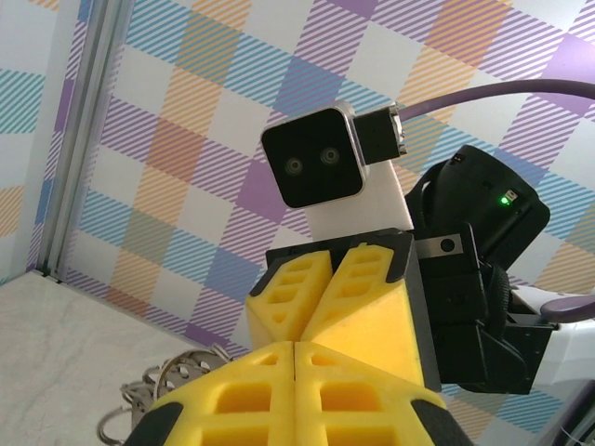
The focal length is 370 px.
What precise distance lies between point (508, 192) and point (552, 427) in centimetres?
72.6

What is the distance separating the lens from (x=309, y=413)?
0.060 m

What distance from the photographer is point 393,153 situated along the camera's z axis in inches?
6.49

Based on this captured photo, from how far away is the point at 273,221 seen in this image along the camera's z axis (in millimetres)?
649

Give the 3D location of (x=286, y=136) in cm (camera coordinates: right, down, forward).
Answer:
(-0.2, -3.9, 16.3)

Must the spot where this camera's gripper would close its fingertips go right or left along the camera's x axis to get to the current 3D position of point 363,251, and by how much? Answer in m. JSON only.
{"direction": "right", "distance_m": 0.027}

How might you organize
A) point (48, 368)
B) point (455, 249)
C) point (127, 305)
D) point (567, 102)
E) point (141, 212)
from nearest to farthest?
1. point (455, 249)
2. point (48, 368)
3. point (567, 102)
4. point (141, 212)
5. point (127, 305)

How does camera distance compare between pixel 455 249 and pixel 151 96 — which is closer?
pixel 455 249

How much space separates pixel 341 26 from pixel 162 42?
11.38 inches

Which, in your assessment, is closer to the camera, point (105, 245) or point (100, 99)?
point (100, 99)

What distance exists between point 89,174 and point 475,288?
27.18 inches

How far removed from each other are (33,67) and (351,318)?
60.4cm

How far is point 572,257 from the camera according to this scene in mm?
604

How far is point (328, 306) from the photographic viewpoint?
0.108m

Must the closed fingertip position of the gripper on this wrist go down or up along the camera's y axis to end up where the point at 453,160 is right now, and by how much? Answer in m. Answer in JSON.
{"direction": "up", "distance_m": 0.075}

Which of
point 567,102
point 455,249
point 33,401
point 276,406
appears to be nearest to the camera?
point 276,406

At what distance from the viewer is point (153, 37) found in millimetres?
588

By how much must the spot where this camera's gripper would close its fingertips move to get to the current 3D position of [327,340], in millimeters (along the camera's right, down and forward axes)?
(9, -5, 3)

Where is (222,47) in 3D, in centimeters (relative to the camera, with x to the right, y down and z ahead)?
(-11.1, -28.2, 58.0)

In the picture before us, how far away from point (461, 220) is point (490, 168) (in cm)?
3.4

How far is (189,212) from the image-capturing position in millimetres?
665

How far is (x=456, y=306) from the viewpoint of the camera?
153mm

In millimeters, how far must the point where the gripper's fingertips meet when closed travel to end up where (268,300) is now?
35

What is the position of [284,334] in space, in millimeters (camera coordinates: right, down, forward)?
(-2, 31, 101)

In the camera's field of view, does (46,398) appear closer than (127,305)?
Yes

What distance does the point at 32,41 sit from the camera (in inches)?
19.07

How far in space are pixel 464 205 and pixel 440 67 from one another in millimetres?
422
